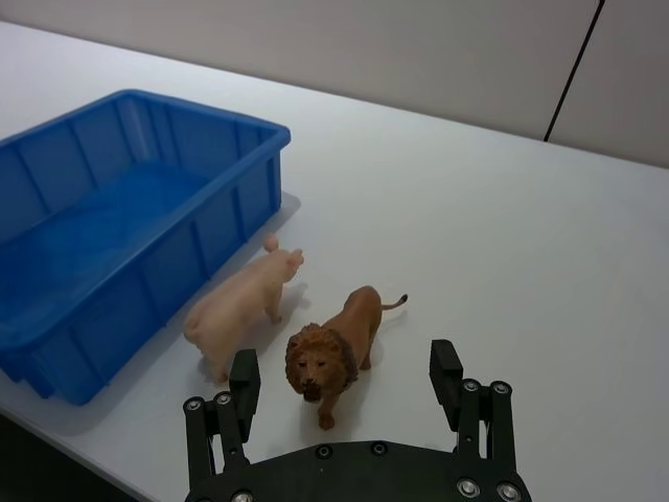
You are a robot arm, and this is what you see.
What is the depth value of the pig?
Approximately 23.6 cm.
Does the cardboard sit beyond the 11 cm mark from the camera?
I don't see any cardboard in this image.
Which is closest to the camera between point (384, 294) and the box at (210, 117)?
Point (384, 294) is nearer the lens.
